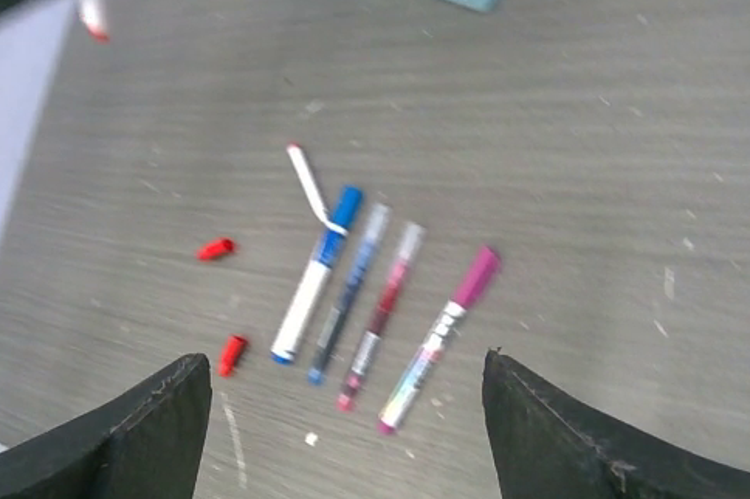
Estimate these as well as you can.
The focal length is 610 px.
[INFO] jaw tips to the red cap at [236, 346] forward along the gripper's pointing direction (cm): 19.5
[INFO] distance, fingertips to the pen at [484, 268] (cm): 26.2
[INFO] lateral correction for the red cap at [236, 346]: left
